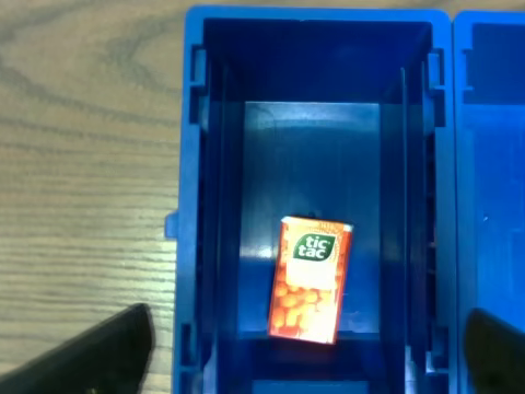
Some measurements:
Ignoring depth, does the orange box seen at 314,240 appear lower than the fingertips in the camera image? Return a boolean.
false
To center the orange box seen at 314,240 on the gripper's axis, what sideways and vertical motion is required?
right: 0.2 cm, down: 2.1 cm
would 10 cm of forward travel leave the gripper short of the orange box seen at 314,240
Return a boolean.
false
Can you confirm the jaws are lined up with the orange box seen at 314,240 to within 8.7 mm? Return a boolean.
false
